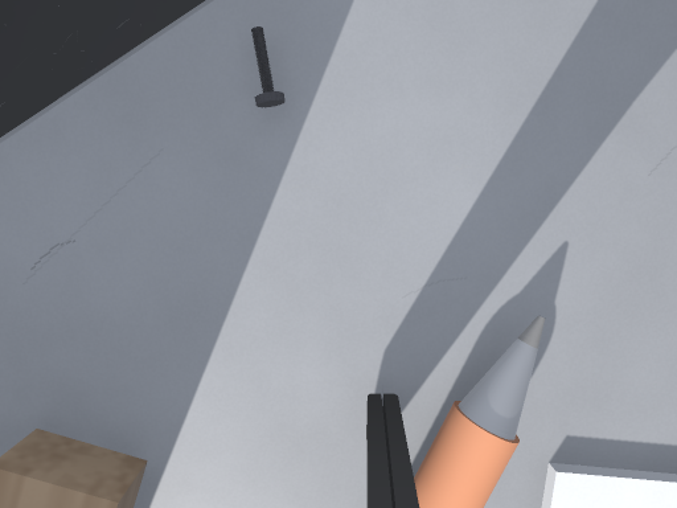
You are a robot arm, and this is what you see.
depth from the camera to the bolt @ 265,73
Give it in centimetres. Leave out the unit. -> 12
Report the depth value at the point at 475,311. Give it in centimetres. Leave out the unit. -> 13
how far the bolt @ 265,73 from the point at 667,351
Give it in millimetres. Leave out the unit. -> 129
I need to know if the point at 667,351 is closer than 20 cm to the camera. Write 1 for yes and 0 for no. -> 1
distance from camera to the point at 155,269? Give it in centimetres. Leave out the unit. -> 13
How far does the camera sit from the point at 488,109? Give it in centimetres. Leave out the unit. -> 12
